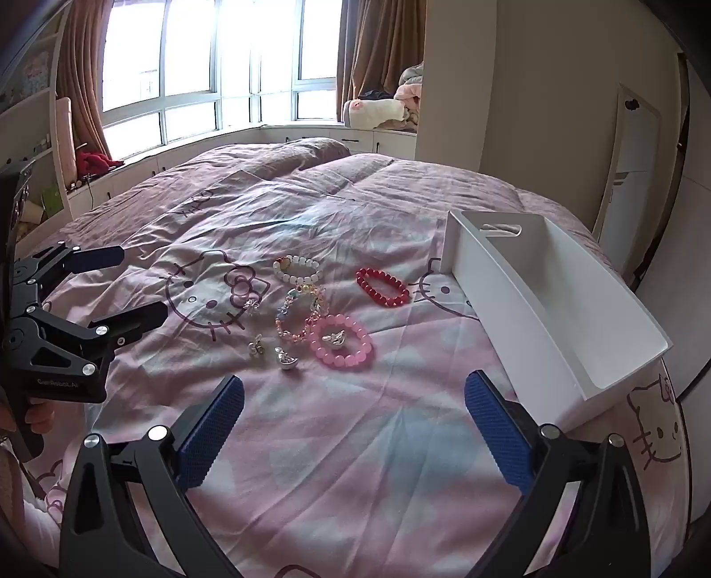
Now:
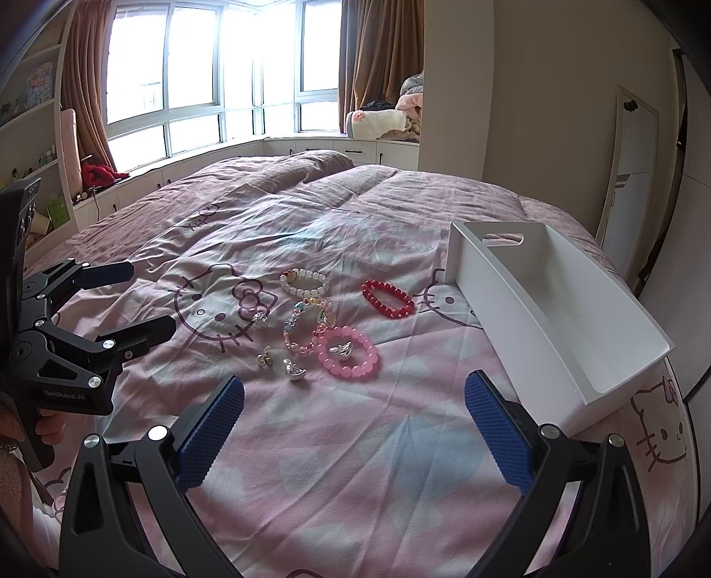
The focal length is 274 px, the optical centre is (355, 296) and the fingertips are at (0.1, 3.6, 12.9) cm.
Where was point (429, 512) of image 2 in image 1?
[423, 507]
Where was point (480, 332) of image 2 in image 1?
[476, 323]
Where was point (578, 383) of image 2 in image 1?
[577, 378]
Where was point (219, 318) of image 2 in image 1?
[211, 305]
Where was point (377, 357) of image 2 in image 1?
[371, 346]
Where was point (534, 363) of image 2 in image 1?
[532, 356]
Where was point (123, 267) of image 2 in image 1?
[113, 251]
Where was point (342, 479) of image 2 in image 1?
[335, 472]
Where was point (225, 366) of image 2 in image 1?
[215, 355]
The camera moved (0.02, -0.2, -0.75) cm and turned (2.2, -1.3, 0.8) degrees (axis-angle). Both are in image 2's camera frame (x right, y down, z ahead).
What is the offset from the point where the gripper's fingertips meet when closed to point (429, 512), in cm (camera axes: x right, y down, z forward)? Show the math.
Same point in image 1: (423, 507)
Lens distortion: too large to triangulate
Estimated depth: about 15.8 cm
Right of the camera: about 5.8 cm
Down from the camera: about 16.9 cm
From the fingertips = (right, down, depth) - fingertips = (5.8, 16.9, 15.8) - (0.1, 3.6, 12.9) = (5.7, 13.3, 2.9) cm
Is that point where the fingertips would close? no
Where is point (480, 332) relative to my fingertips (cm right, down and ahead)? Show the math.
Same point in image 1: (476, 323)
Lens distortion: small
Corrected for the turn = (476, 323) rotated by (-2.2, 1.3, -0.8) degrees = (485, 332)
Disparity in x = 485 - 480 = 5 px, too small to triangulate
Estimated depth: about 31.8 cm
Right of the camera: about 15.8 cm
Down from the camera: about 4.6 cm
From the fingertips = (right, down, depth) - fingertips = (15.8, 4.6, 31.8) - (0.1, 3.6, 12.9) = (15.7, 1.0, 18.9) cm
Is that point where the fingertips would close? no
